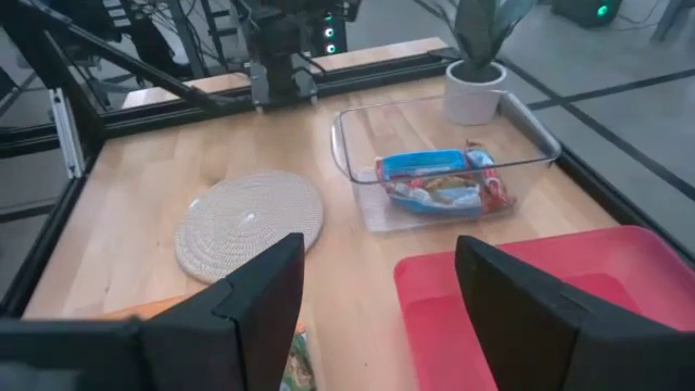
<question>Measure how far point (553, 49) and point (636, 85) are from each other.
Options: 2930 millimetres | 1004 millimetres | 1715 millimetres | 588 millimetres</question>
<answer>588 millimetres</answer>
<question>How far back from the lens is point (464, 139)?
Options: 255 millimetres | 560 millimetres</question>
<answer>560 millimetres</answer>
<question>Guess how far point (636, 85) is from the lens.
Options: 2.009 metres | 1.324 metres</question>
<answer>2.009 metres</answer>
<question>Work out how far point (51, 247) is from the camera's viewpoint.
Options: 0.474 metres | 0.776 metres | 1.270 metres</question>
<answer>0.474 metres</answer>
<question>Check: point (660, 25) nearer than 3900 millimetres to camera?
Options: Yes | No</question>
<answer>Yes</answer>
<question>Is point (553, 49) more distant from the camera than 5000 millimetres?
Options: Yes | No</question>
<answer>No</answer>
